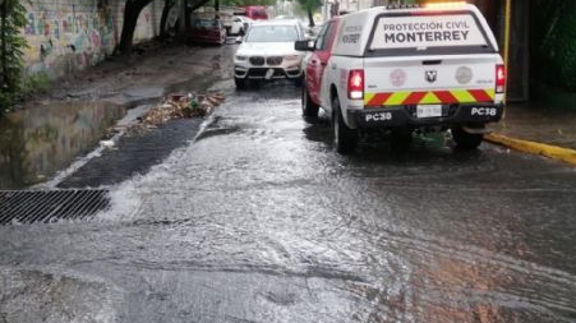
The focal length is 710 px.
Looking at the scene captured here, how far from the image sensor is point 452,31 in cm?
872

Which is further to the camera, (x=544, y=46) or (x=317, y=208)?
(x=544, y=46)

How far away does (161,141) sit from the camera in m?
10.7

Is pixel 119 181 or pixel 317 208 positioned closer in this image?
pixel 317 208

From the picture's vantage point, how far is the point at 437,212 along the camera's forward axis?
656 cm

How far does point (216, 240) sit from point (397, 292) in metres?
1.73

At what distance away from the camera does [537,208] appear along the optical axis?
21.8 ft

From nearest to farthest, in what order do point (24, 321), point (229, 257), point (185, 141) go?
point (24, 321)
point (229, 257)
point (185, 141)

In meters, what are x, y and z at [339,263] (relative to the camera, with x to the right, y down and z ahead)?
(0.38, 0.76, 5.28)

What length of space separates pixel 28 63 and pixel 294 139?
9499mm

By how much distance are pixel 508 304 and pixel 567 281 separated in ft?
2.01

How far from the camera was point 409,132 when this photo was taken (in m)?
10.1

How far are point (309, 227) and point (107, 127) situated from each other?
710 cm

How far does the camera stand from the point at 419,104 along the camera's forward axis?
852 centimetres

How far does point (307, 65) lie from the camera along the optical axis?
485 inches

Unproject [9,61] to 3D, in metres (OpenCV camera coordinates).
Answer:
(-5.55, -1.98, 13.88)

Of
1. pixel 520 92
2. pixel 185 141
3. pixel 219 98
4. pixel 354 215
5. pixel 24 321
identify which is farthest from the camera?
pixel 219 98

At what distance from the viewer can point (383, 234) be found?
5.95m

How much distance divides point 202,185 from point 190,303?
3259 mm

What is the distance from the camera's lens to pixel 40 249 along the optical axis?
226 inches

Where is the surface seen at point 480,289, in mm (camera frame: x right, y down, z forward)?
(1287, 851, 4791)

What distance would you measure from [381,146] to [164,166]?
3063mm

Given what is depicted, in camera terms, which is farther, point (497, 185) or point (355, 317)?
point (497, 185)
